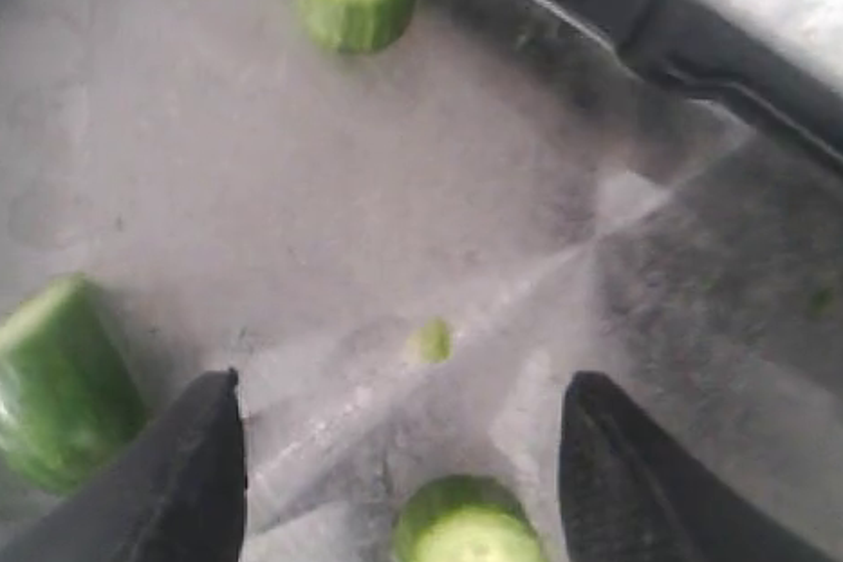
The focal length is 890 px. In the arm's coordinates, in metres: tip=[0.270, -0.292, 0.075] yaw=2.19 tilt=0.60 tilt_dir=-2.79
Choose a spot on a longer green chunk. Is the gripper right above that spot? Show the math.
Longer green chunk: at (44, 382)
Where the gripper would land: (361, 428)
Gap right in the image ~ -0.051 m
Gap up in the image ~ 0.007 m
Image right, in the arm's axes = (cos(yaw), sin(yaw)) = (cos(2.19), sin(2.19)) = (-0.580, 0.814)
Image up, in the arm's axes = (-sin(yaw), cos(yaw)) = (-0.814, -0.580)
Move = gap right * image right + gap up * image up = -0.051 * (-0.580, 0.814) + 0.007 * (-0.814, -0.580) = (0.024, -0.046) m
Target = tip + move = (0.270, -0.292) + (0.024, -0.046) = (0.294, -0.338) m
Length of the move = sqrt(0.024**2 + (-0.046)**2) = 0.052 m
Lined up (within 0.02 m)? 0.052 >= 0.02, so no
